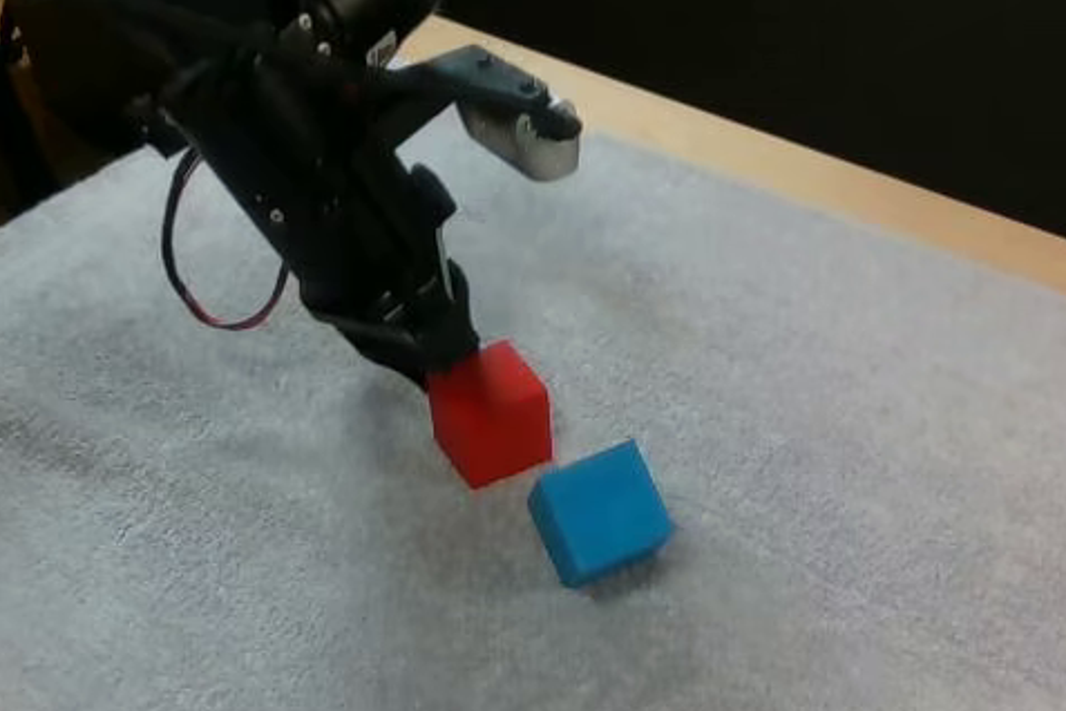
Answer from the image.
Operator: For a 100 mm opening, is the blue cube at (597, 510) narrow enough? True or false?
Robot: True.
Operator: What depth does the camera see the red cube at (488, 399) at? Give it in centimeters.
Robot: Approximately 52.2 cm.
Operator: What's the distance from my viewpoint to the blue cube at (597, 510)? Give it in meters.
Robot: Approximately 0.510 m.
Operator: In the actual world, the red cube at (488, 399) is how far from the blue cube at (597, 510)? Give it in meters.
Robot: Approximately 0.061 m.
